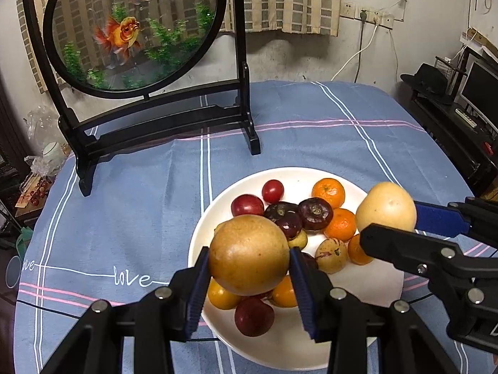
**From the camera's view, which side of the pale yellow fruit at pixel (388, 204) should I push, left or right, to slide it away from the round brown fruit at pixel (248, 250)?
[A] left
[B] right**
A

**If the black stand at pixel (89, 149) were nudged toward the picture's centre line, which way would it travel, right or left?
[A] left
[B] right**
B

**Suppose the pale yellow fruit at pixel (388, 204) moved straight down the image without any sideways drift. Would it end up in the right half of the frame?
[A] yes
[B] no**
A

